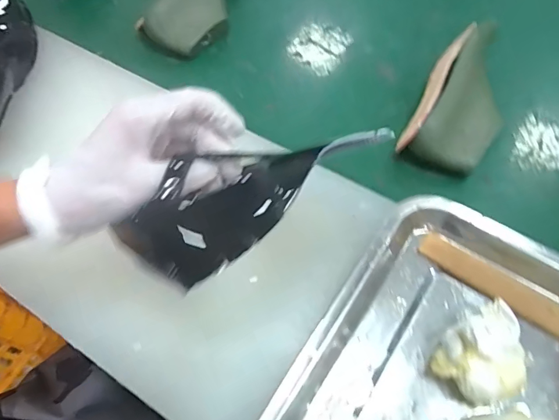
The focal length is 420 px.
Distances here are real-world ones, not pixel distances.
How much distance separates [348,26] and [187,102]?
389 mm

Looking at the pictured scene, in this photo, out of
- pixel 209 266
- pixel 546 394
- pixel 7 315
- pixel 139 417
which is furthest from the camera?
pixel 7 315

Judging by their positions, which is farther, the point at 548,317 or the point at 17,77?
the point at 17,77

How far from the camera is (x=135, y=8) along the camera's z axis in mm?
599

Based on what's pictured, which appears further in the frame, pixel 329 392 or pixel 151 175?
pixel 329 392

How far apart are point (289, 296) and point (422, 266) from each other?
4.43 inches

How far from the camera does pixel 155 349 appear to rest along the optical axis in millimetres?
330

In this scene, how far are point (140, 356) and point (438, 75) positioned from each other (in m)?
0.393

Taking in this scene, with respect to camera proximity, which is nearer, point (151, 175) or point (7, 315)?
point (151, 175)

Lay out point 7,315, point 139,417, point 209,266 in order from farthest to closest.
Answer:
point 7,315 > point 139,417 > point 209,266

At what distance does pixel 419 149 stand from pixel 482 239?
12.2 cm

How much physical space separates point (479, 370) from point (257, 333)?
0.159m

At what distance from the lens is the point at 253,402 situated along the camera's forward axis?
30.7 centimetres

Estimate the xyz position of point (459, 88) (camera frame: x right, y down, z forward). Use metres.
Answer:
(0.182, -0.123, 0.429)

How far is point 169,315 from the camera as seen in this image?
0.342m

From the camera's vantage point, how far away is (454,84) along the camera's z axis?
42.9 cm

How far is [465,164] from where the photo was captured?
0.424 metres

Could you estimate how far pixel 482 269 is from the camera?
1.123ft

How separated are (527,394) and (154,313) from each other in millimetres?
282

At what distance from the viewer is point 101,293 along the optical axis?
0.344 metres

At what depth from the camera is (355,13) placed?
592 mm

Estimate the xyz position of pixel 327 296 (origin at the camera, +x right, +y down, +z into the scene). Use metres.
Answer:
(0.039, 0.069, 0.341)

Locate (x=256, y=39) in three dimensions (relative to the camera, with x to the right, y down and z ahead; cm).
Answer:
(-3.1, -22.9, 56.9)
